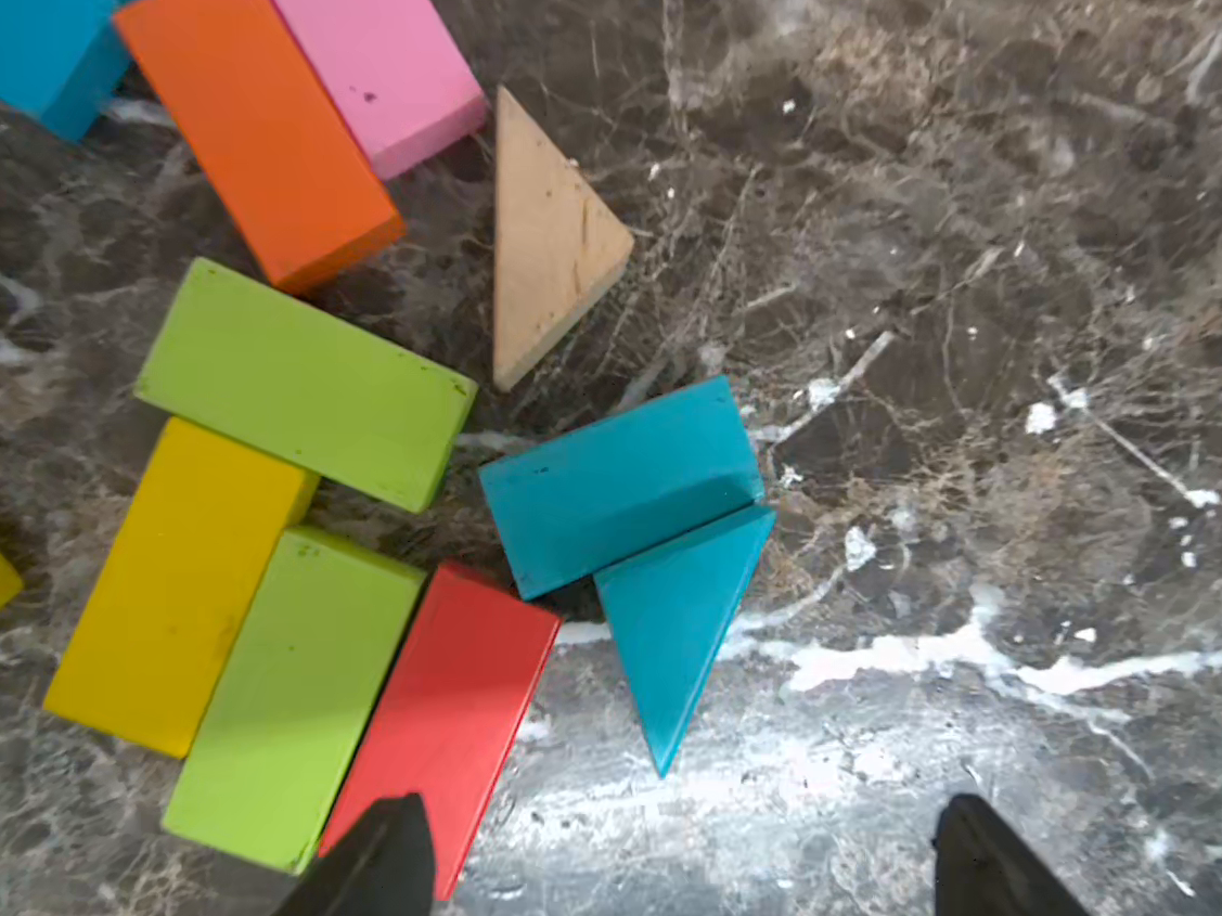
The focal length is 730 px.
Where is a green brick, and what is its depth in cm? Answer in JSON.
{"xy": [260, 366], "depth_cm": 15.1}
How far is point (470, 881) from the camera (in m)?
0.170
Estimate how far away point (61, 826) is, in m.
0.155
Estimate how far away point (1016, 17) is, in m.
0.204
